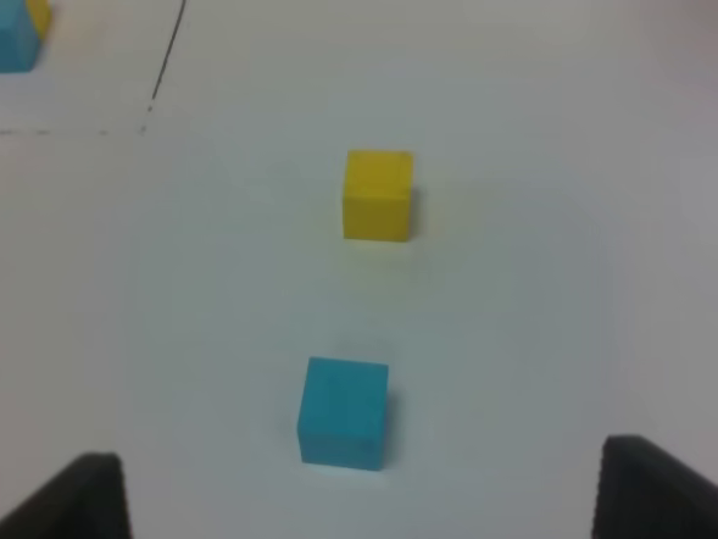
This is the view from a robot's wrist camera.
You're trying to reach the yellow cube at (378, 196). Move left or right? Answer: right
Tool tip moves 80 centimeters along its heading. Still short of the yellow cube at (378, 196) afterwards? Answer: no
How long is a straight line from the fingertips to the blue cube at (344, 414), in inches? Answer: 8.7
